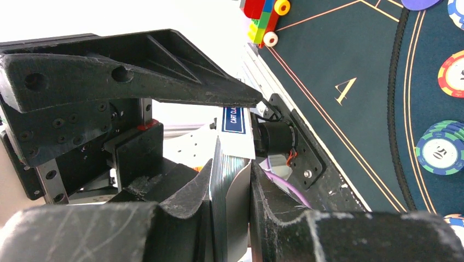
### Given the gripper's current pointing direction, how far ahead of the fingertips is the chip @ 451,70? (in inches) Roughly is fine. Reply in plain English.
4 inches or so.

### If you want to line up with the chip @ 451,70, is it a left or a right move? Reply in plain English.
My answer: right.

